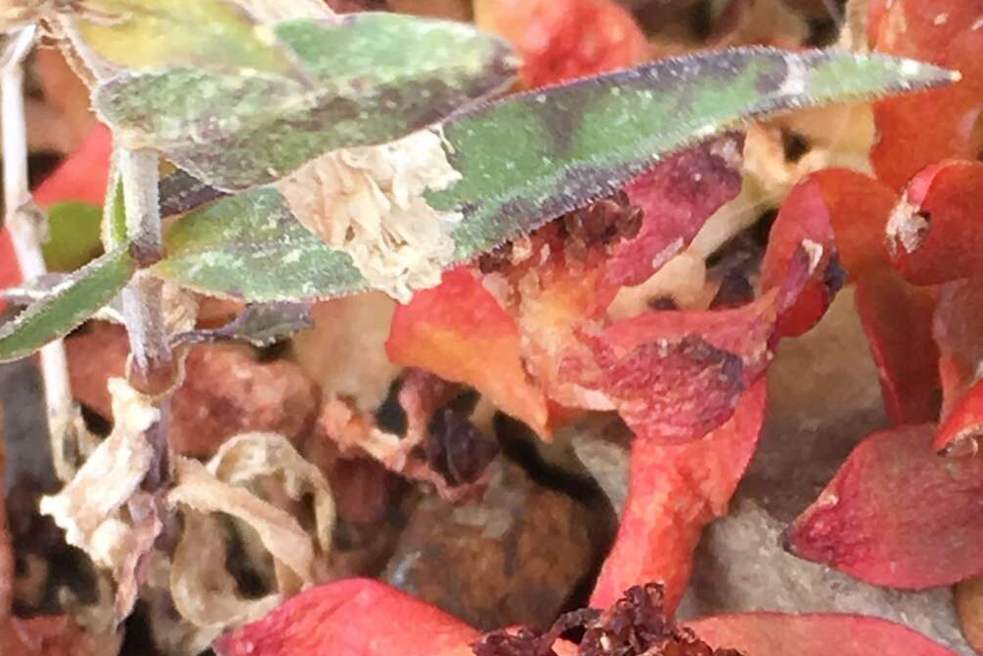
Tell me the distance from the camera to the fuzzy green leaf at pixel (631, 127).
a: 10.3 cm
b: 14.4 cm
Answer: b
